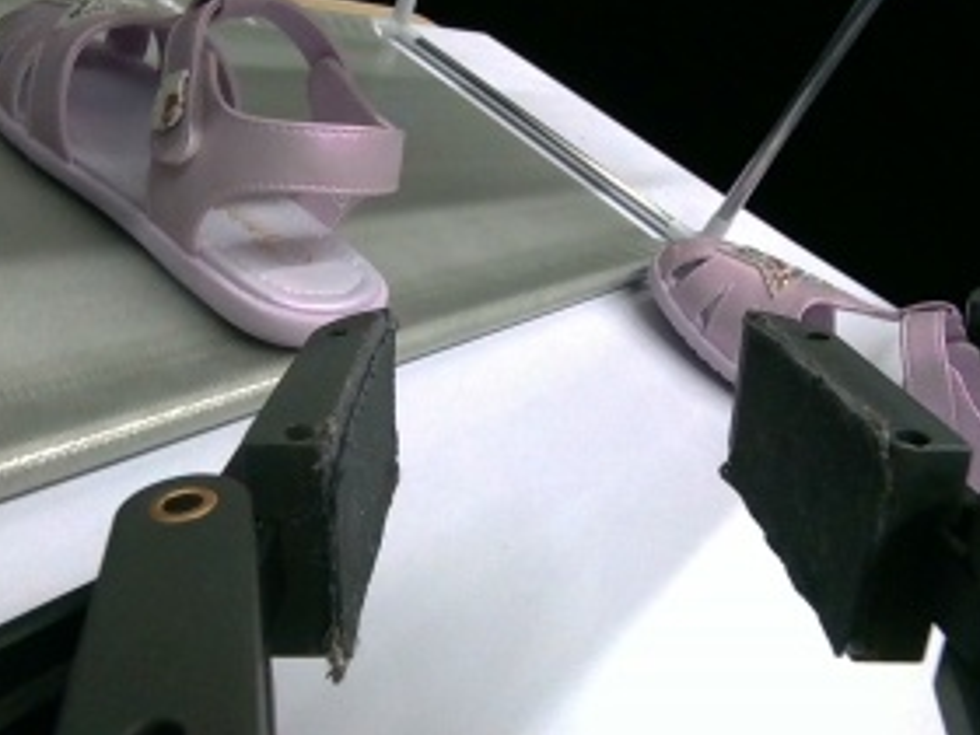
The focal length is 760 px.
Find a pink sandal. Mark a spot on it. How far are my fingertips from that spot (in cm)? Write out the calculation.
Where the fingertips would meet: at (565, 369), depth ≈ 11.4 cm
Pink sandal: at (229, 187), depth ≈ 18.9 cm
Forward = object depth − fingertip depth = 18.9 − 11.4 = 7.5 cm
Right of the fingertips ≈ -7.7 cm
Down from the fingertips ≈ -4.0 cm
Straight-line distance = √(forward² + right² + down²) = √(7.5² + (-7.7)² + (-4.0)²) = 11.5 cm
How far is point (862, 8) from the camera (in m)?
0.338
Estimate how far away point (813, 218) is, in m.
1.195
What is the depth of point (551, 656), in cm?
17.6
